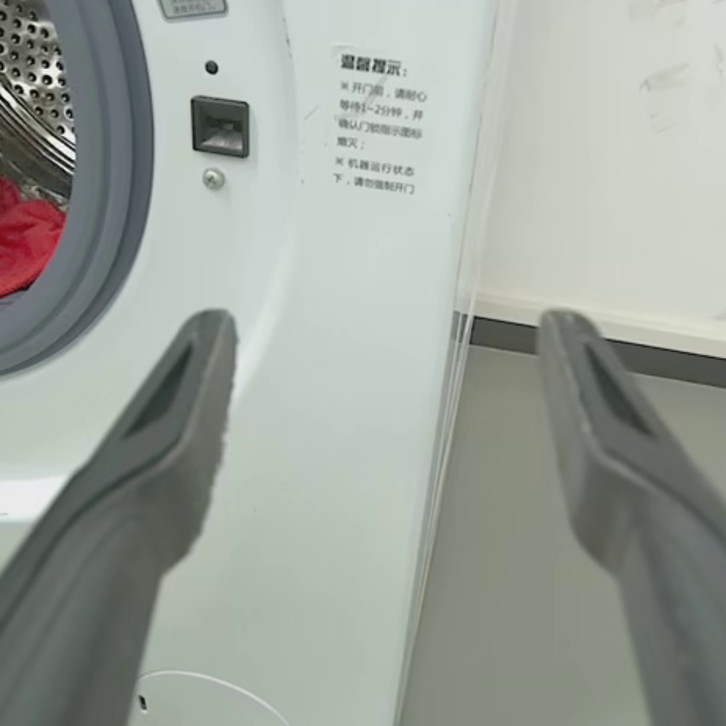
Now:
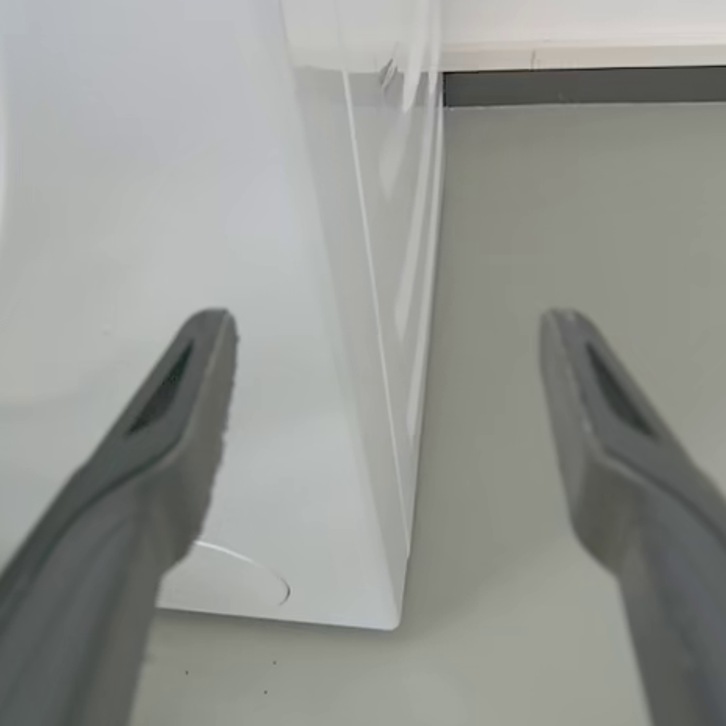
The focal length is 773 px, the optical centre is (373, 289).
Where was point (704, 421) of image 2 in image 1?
hidden
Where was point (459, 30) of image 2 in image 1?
[493, 286]
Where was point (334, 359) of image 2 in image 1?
[410, 552]
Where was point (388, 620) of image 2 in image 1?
out of view
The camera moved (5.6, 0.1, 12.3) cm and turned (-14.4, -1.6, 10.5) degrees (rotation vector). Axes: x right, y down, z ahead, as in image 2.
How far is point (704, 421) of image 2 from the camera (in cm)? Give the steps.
Match in image 1: hidden, so can't triangulate
Estimated depth ≈ 55.9 cm
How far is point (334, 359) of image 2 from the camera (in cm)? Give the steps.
Match in image 1: (410, 552)
Lens distortion: small
Without the rotation = (410, 552) rotated by (14.4, 1.6, -10.5) degrees = (457, 337)
Parallax in x = 457 − 334 = 123 px
Pixels from centre = 457 − 373 = 84 px
Depth = (focal length × move right − pixels from centre × move ahead) ÷ parallax = (773 × 5.6 − 84 × 12.3) ÷ 123 = (4328.8 − 1033.2) ÷ 123 = 3295.6 ÷ 123 = 26.8 cm
